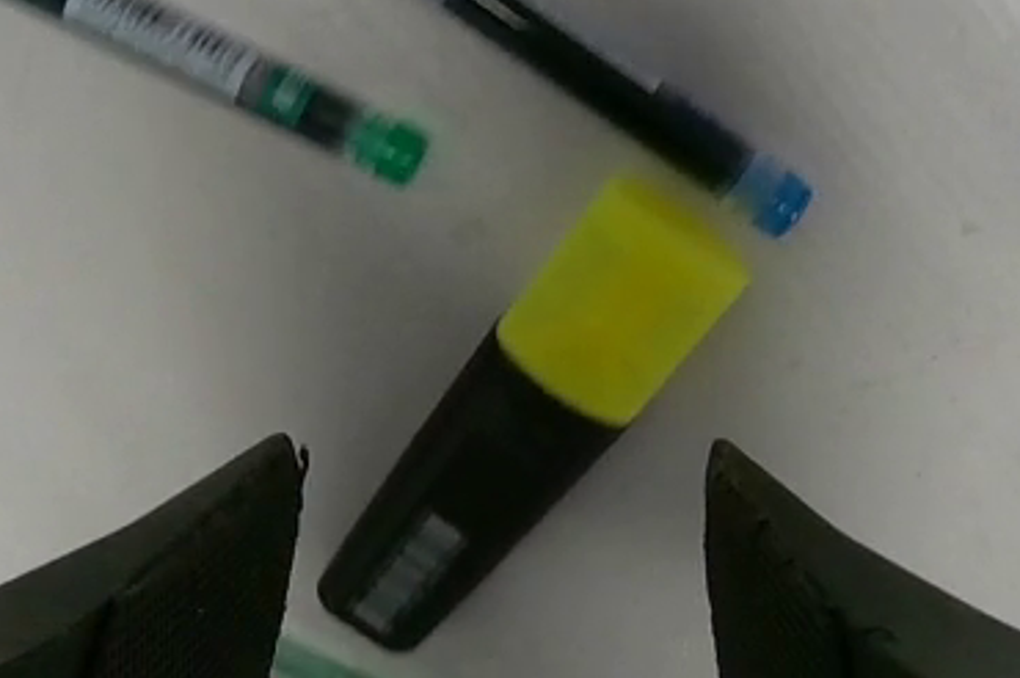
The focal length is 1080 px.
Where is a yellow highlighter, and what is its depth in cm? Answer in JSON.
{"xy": [638, 285], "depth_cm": 16.2}
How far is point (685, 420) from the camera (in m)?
0.186
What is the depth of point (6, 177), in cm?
19.2
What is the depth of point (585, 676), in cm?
21.7
